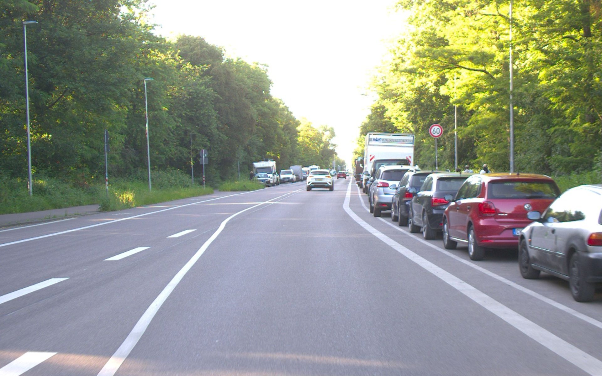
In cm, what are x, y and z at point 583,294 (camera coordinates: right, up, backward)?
(328, -126, -1236)

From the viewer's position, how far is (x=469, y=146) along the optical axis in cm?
7165

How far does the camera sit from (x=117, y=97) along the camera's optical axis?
6184 cm

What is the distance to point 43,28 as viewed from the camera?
5691cm

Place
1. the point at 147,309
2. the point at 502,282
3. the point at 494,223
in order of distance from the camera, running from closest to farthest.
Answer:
the point at 147,309
the point at 502,282
the point at 494,223

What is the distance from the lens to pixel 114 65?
59.1 m

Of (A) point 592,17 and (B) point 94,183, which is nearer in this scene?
(A) point 592,17

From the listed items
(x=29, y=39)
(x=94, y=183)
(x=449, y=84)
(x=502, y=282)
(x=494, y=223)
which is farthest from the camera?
(x=449, y=84)

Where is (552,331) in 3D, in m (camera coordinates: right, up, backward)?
(2.39, -1.38, -10.12)

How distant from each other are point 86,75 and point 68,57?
4.11 meters

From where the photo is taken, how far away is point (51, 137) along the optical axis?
52.1 metres

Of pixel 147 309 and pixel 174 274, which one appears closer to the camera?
pixel 147 309

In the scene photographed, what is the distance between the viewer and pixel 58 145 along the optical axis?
57620 millimetres

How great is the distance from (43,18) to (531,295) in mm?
48833

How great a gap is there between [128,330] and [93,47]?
48965 mm

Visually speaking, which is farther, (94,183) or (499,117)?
(94,183)

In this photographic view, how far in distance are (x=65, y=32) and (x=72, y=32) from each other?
667mm

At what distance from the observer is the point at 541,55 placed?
149 feet

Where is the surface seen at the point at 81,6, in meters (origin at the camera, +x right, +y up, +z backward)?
(-11.82, 9.59, -58.25)

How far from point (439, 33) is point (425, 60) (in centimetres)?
267

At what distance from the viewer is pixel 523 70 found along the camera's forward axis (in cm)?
4599

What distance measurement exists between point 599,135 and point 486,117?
28576mm

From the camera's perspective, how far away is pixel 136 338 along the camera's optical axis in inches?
379
